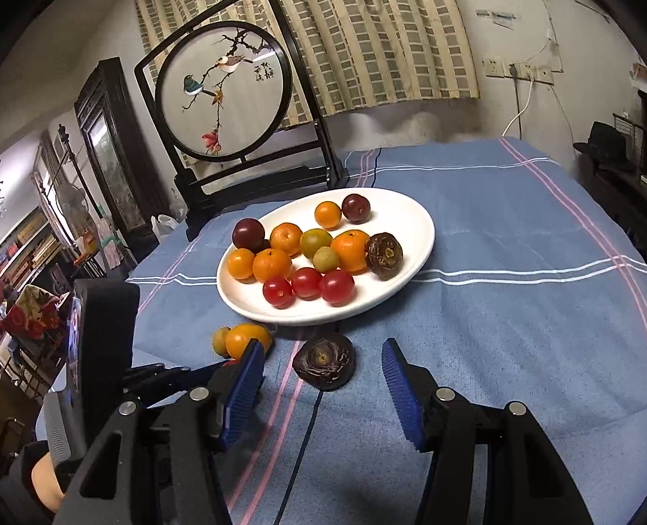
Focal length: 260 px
I'd like the distance from the camera to the spot at (x=202, y=258). Tell me briefly.
The spot at (x=202, y=258) sits about 420 mm away.
For the log: distance between the spot at (x=323, y=358) and the spot at (x=202, y=258)? Tell me briefly.
330 mm
How do the spot at (x=323, y=358) and the spot at (x=200, y=71) compare, which is closer to the camera? Tell me briefly.
Closer: the spot at (x=323, y=358)
Need depth of the spot at (x=171, y=366) from the camera. Tell me briefly.
It's roughly 239 mm from the lens.
Can you see whether the spot at (x=230, y=141) or the spot at (x=105, y=246) is farther from the camera? Tell me briefly.
I think the spot at (x=105, y=246).
How far does the camera sit from the spot at (x=429, y=249)? Tell me briefly.
I'd estimate 223 mm.
